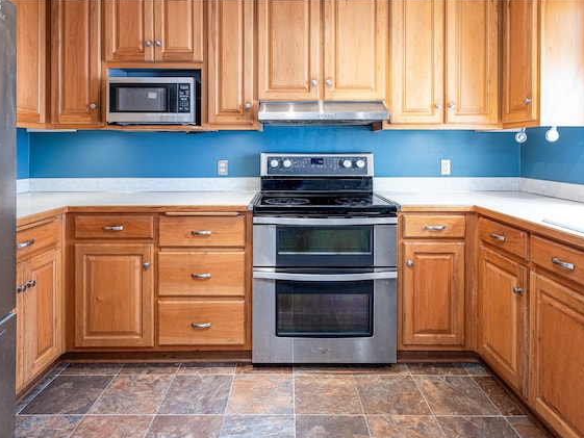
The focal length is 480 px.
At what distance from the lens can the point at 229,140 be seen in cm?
313

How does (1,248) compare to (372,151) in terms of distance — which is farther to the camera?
(372,151)

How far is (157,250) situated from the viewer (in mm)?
2498

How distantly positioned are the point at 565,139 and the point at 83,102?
108 inches

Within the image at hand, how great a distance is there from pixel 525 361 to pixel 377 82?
1.69 metres

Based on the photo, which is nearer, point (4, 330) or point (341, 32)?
point (4, 330)

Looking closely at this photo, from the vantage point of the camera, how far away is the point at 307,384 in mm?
2349

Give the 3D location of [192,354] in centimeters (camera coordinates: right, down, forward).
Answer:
(-54, 74, 259)

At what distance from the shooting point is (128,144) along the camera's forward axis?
3122mm

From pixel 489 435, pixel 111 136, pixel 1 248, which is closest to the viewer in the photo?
pixel 1 248

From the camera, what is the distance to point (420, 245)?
2.53 m

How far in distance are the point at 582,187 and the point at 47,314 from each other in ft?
9.12

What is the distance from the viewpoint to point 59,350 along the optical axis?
2.43m

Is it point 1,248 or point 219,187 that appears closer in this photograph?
point 1,248

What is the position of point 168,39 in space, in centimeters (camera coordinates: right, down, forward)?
(-73, -106, 279)

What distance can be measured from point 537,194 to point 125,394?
2.60 m

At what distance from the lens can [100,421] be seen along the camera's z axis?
200 centimetres

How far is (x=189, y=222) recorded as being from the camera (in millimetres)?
2482

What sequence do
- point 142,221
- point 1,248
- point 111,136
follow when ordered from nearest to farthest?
point 1,248, point 142,221, point 111,136

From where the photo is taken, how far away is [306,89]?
2824 mm

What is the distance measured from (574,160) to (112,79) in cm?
258

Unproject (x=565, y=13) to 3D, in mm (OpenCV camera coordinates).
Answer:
(1353, -1019, 2376)

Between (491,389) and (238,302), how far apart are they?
1.31 m
